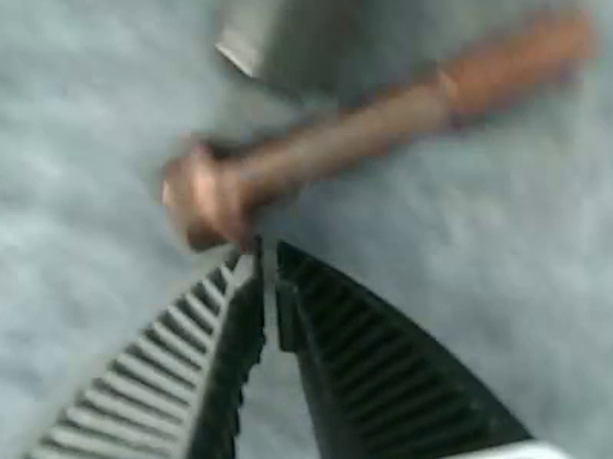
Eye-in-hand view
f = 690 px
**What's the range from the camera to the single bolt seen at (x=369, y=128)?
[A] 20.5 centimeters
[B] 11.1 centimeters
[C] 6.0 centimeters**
B

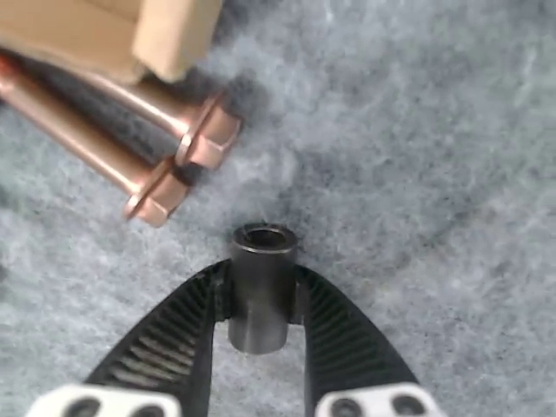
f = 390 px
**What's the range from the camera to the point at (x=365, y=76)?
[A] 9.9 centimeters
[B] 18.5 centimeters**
A

